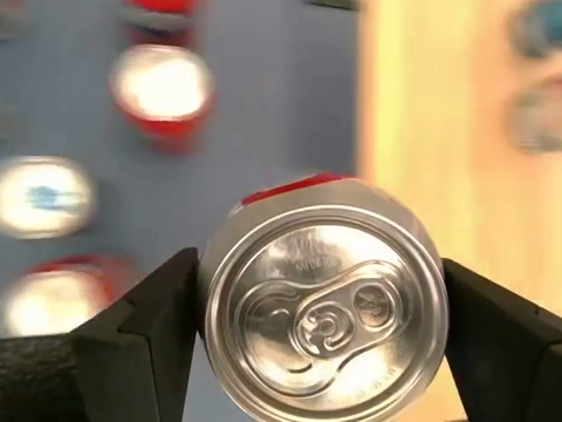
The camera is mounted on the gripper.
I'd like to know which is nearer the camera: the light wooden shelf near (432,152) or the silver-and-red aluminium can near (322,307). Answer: The silver-and-red aluminium can
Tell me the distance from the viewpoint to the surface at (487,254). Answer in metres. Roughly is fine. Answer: 0.31 m
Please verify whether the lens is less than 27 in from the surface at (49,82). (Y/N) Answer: Y
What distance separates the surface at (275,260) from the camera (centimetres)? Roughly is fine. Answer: 9 cm
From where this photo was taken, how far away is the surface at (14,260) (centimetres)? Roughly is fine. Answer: 36 cm
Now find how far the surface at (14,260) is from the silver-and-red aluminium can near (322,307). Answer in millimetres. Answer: 382 mm
